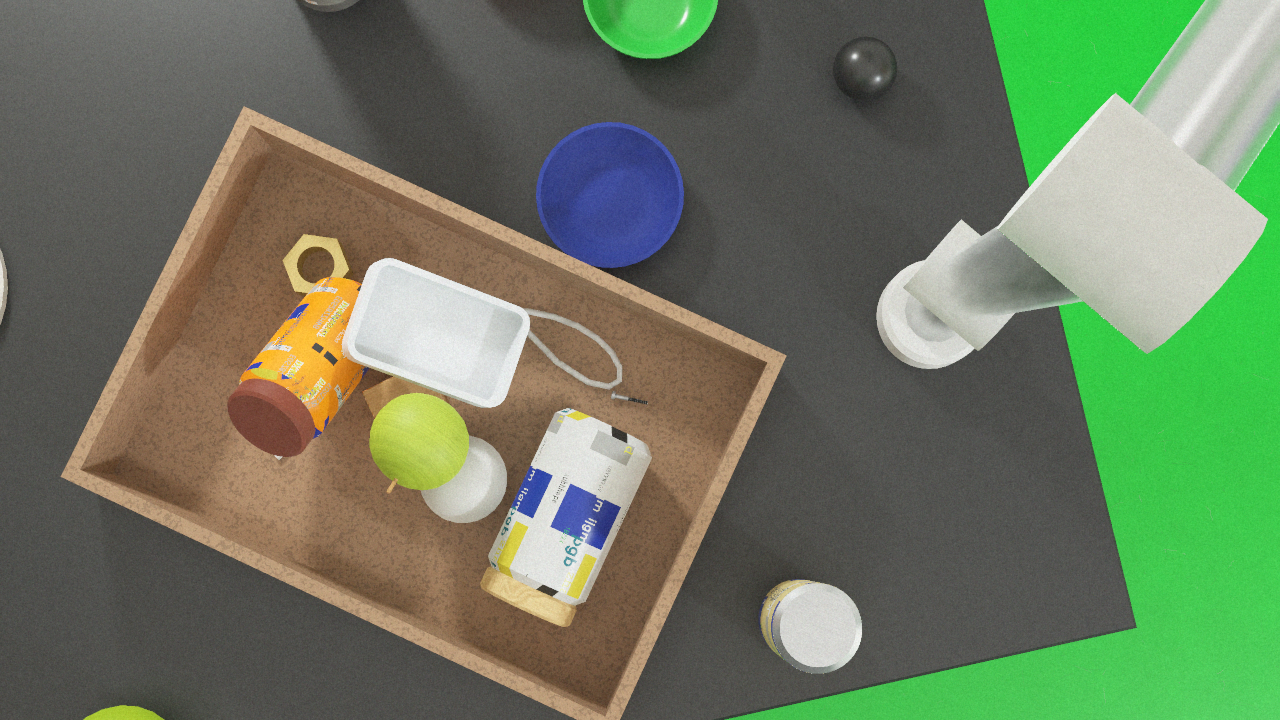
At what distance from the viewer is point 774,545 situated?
1220 mm

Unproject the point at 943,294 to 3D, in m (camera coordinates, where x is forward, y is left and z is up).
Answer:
(1.027, -0.169, 0.037)

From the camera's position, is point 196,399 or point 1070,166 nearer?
point 1070,166

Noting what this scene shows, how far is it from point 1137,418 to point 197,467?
114.1cm

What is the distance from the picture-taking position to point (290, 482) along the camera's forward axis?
122.1 cm

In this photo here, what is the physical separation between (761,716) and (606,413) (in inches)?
32.76

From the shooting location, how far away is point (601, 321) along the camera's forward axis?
1232 mm

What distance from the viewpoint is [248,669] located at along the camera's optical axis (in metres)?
1.212

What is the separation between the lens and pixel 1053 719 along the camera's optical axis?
1.968m

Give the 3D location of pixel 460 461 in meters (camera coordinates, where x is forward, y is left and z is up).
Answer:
(1.136, 0.111, -0.063)

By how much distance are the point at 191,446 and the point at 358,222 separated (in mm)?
186

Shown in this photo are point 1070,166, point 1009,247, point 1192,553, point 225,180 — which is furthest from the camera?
point 1192,553

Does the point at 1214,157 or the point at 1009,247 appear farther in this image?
the point at 1009,247

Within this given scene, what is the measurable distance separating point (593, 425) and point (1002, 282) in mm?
457

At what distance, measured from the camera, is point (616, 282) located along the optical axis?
1162mm

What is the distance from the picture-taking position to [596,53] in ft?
4.113

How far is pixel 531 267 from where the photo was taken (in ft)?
4.044
